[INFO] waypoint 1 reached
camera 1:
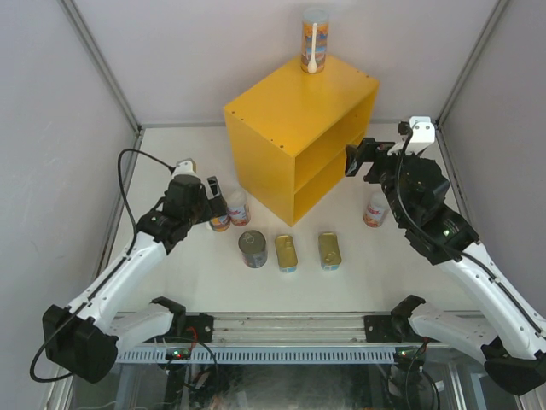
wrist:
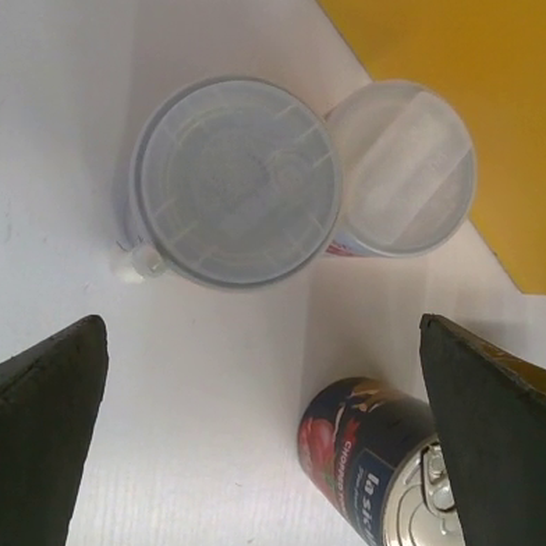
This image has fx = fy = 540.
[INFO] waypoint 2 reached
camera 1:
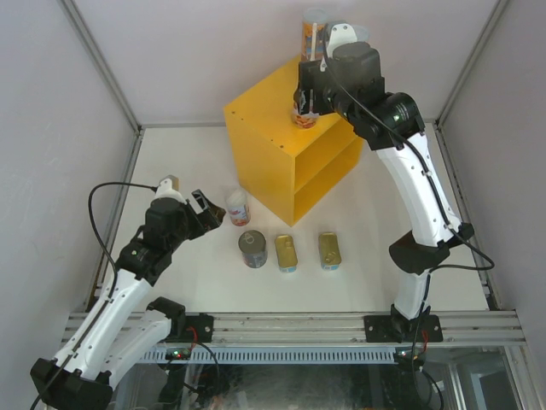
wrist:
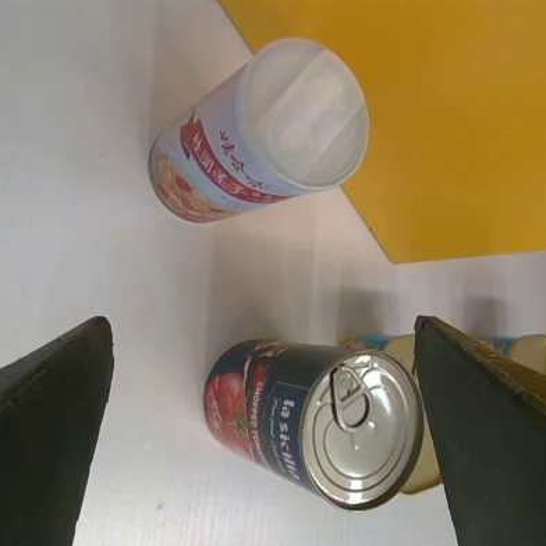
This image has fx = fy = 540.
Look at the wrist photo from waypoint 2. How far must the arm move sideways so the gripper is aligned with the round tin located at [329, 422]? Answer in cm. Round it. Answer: Right by 3 cm.
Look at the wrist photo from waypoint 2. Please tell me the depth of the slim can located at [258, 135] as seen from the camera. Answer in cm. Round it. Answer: About 22 cm.
